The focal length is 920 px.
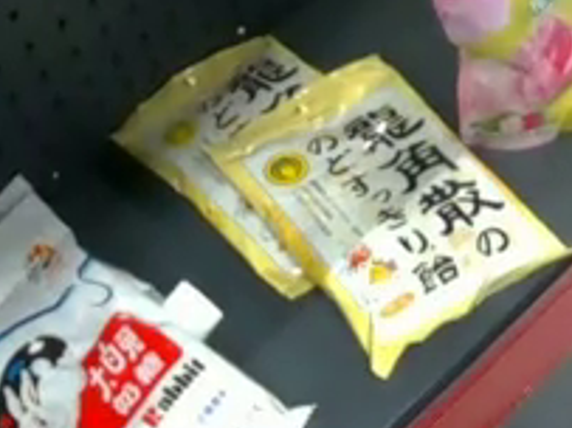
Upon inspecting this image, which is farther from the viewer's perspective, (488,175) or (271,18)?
(271,18)

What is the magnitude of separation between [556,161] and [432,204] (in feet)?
0.304

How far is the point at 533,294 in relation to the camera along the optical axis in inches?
20.55

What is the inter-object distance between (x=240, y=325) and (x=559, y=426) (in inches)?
18.86

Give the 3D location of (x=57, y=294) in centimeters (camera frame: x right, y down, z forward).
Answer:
(-12.7, 4.5, 51.0)

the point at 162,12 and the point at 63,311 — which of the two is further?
the point at 162,12

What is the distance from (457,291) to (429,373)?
0.157 ft

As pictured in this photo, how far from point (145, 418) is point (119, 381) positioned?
0.024 meters

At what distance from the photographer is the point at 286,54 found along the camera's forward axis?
25.37 inches

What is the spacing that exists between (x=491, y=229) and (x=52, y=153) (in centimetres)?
28.6

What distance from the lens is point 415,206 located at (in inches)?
21.21

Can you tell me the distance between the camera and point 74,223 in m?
0.604

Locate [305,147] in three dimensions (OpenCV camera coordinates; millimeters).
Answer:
(11, -39, 575)

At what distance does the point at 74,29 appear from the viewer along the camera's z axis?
0.579m

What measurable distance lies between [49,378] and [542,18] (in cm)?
33.2

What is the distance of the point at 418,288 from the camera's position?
1.674 ft

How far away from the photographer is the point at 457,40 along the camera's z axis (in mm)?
530

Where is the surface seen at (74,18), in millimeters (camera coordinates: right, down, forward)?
(-131, -119, 575)

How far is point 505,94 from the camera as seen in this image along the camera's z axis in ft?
1.813

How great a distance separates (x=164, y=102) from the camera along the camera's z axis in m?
0.635

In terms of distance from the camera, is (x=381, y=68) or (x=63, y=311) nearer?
(x=63, y=311)
